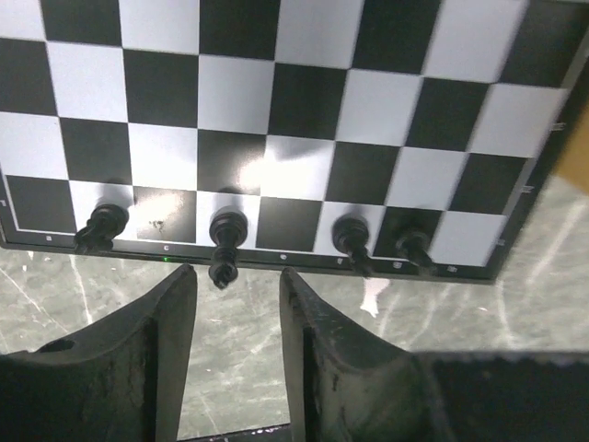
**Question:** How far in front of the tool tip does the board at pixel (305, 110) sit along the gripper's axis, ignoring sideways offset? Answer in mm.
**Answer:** The board at pixel (305, 110): 69 mm.

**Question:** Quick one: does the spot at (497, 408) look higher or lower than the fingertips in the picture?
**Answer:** The spot at (497, 408) is lower in the picture.

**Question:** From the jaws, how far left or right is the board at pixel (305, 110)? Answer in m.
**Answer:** Estimate: 0.028 m to the right.

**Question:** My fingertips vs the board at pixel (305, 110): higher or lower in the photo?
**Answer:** The fingertips are lower in the photo.

